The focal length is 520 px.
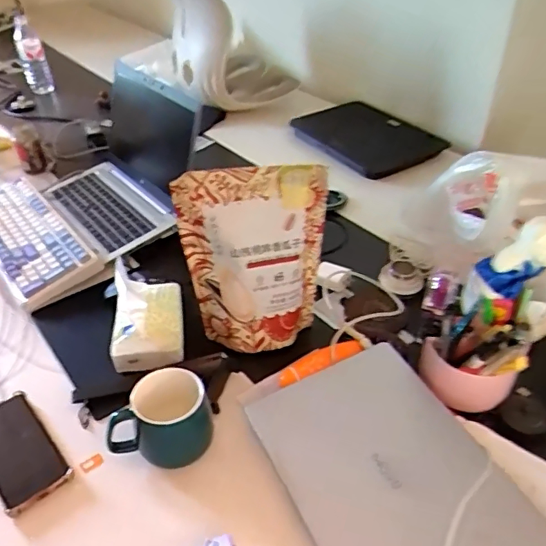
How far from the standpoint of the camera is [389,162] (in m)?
1.183

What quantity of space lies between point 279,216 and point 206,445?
302mm

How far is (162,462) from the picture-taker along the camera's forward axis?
2.032 feet

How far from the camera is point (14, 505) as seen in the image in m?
0.579

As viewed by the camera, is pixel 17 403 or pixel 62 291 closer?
pixel 17 403

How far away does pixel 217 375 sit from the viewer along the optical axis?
2.415 feet

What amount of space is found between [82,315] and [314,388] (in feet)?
1.330

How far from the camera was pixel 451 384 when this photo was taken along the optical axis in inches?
25.62

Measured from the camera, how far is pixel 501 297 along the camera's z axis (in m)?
0.605

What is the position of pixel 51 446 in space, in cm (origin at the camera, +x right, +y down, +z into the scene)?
(-27.2, 21.3, 63.6)

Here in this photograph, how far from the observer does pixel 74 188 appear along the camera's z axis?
1.150m

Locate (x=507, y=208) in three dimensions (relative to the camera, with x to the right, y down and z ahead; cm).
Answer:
(31.0, -8.6, 68.5)

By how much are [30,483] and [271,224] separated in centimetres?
42.4

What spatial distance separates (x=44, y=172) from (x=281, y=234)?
77.7cm

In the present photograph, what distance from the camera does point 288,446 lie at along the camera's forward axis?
24.63 inches

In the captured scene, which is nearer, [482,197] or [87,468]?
[87,468]

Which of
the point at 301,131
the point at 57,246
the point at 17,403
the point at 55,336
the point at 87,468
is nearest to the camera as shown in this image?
the point at 87,468

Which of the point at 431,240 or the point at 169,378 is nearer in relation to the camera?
the point at 169,378

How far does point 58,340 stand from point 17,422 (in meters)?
0.158

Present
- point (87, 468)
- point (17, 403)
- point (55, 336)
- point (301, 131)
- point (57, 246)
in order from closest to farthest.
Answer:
point (87, 468)
point (17, 403)
point (55, 336)
point (57, 246)
point (301, 131)

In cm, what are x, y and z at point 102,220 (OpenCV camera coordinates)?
(-33.5, -10.3, 101.6)

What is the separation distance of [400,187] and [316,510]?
737 millimetres

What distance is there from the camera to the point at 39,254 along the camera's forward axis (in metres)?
0.921
